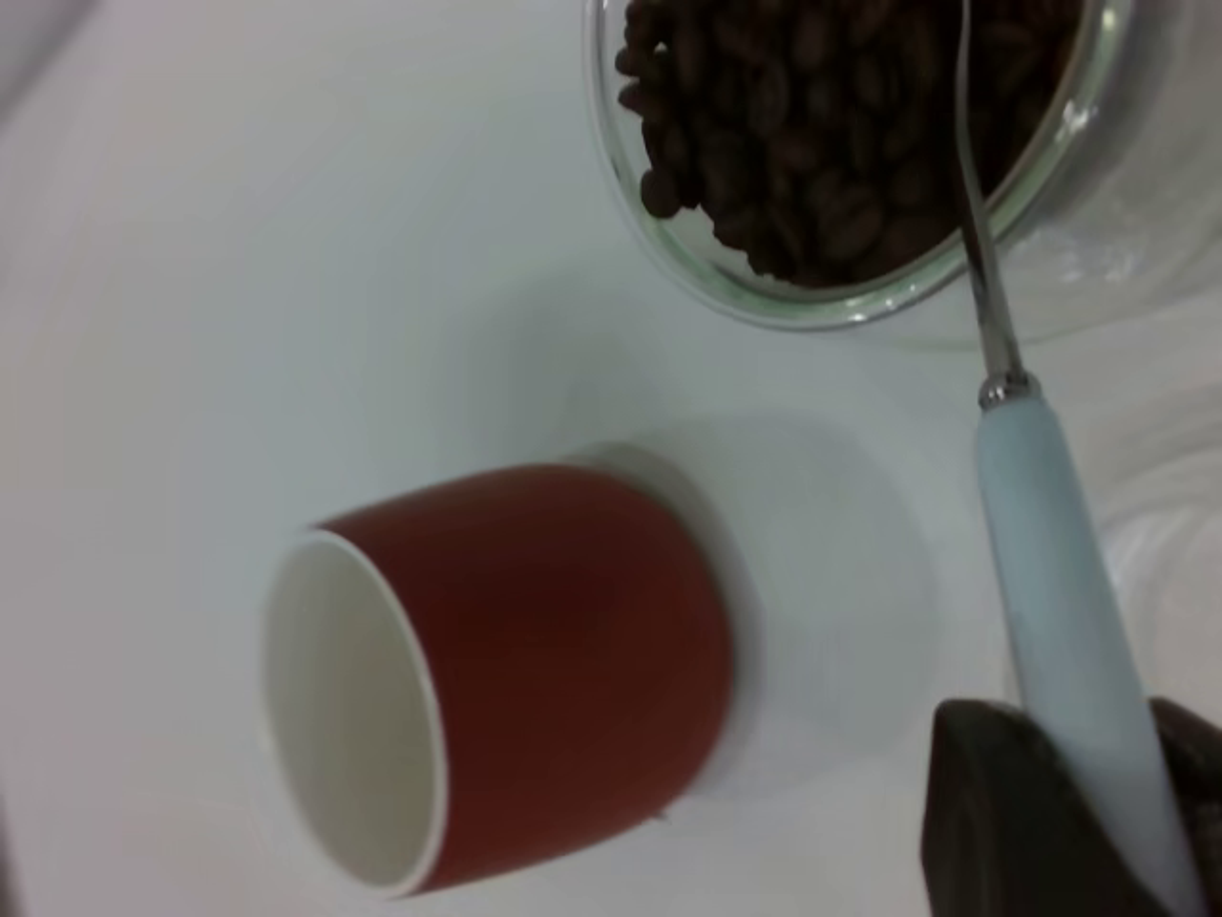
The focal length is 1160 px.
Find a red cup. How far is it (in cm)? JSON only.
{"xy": [499, 667], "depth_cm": 23.1}
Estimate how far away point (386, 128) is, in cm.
36.5
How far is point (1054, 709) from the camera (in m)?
0.11
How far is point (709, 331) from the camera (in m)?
0.28
